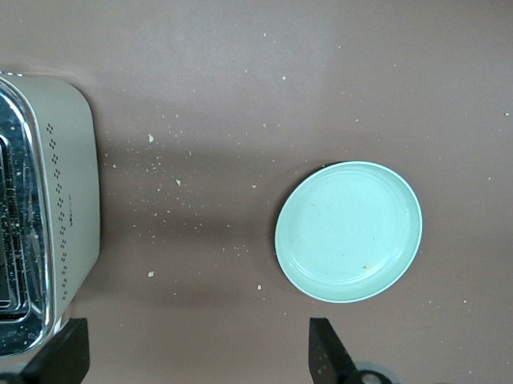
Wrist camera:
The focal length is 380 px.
### To push the toaster at x=66, y=199 toward the gripper, which side of it should your hand go on, right or left, as seen from the camera?
Left

### Suppose the image is cut in two down the middle and only the left piece is saved. Is the part of the mint plate at x=347, y=230 in the saved piece?
No

